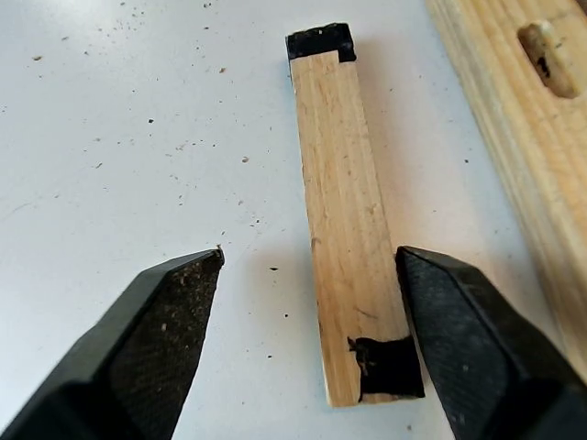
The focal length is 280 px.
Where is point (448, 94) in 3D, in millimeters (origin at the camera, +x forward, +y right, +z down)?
(126, 66, -64)

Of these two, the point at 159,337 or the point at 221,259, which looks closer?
the point at 159,337

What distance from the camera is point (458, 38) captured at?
0.398 ft

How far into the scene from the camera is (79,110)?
14.7 cm

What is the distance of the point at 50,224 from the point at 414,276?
157 mm

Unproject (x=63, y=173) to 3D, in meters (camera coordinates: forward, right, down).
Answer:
(0.136, -0.116, -0.031)

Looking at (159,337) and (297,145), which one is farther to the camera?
(297,145)

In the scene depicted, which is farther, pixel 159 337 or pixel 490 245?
pixel 490 245

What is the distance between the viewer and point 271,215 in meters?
0.117

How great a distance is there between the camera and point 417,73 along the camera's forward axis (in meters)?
0.130

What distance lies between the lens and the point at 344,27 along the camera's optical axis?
4.85 inches

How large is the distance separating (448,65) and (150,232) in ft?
0.512

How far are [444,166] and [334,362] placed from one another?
89 mm

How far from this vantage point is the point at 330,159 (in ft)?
0.354

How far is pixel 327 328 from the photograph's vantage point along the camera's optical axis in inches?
3.56

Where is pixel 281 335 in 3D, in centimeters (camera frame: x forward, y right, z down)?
(10.2, -0.7, 3.6)

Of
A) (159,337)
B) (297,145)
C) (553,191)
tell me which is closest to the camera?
(159,337)

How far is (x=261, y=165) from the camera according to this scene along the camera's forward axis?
0.411 ft

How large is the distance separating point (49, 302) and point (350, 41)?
6.68 inches

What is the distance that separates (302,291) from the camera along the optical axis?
10.6 cm

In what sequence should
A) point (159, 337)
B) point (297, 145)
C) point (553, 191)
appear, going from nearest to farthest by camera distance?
point (159, 337), point (553, 191), point (297, 145)

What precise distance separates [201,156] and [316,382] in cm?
10.8
